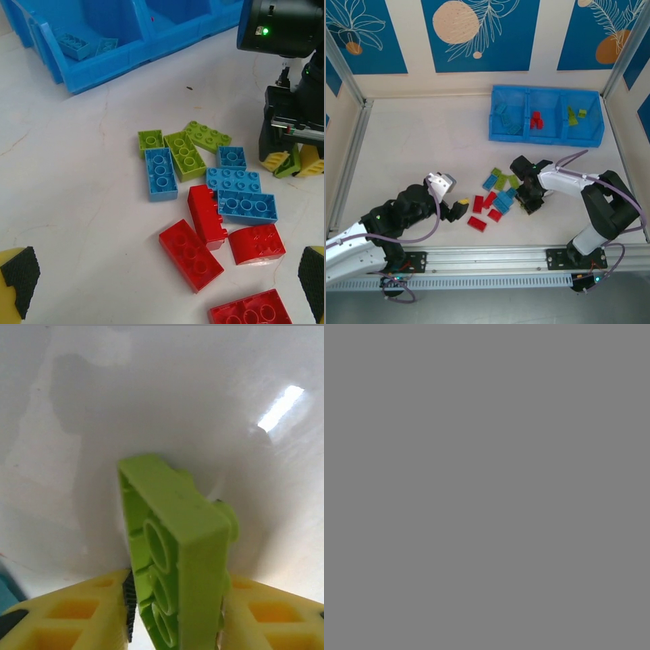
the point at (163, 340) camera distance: 2.1 inches.
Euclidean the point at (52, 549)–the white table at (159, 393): 2.4 inches.
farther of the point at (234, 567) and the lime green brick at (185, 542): The point at (234, 567).
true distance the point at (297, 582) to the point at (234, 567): 1.0 inches.
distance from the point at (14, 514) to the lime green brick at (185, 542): 2.3 inches.
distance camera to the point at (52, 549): 3.4 inches.
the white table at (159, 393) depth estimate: 2.3 inches.
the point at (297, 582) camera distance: 3.6 inches.
